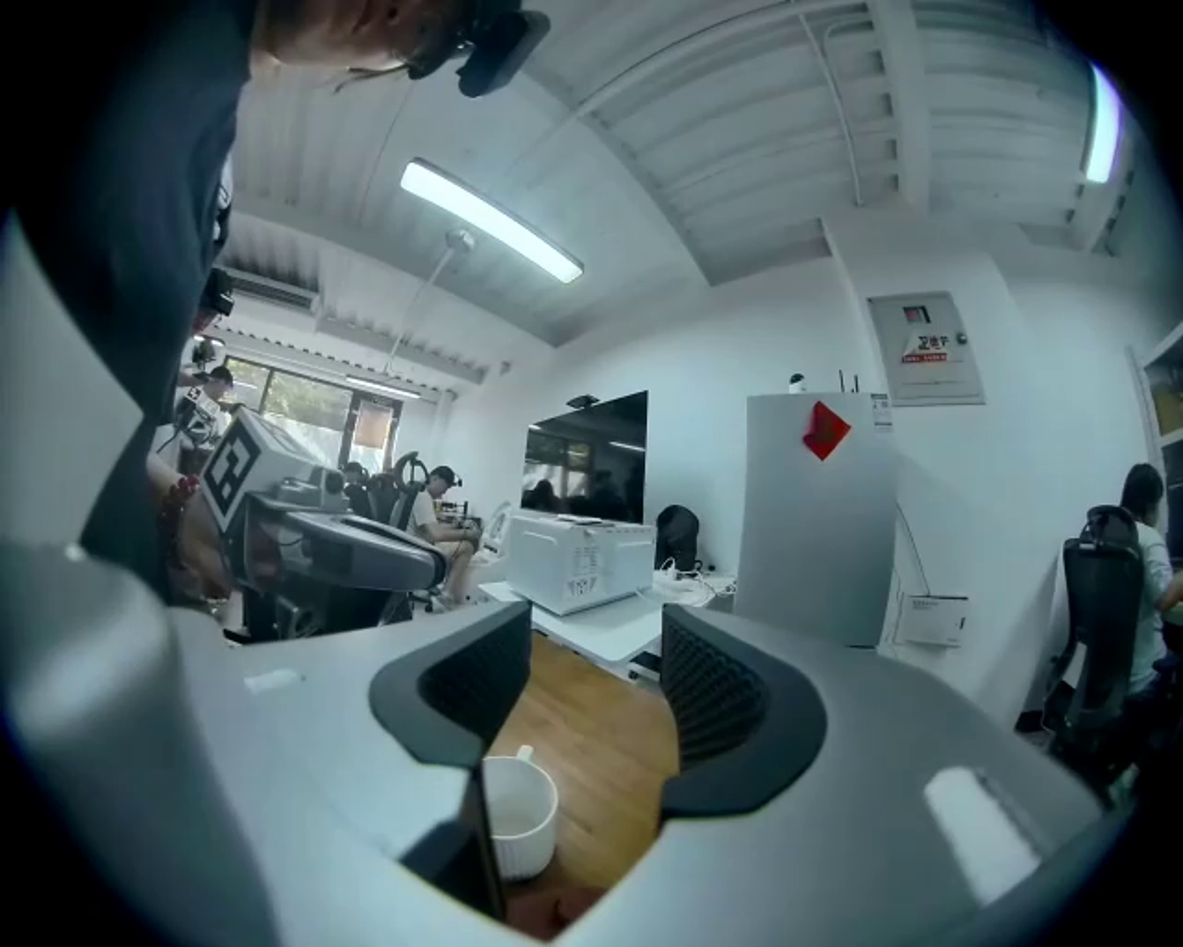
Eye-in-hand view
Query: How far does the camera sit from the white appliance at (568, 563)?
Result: The camera is separated from the white appliance at (568, 563) by 718 millimeters.
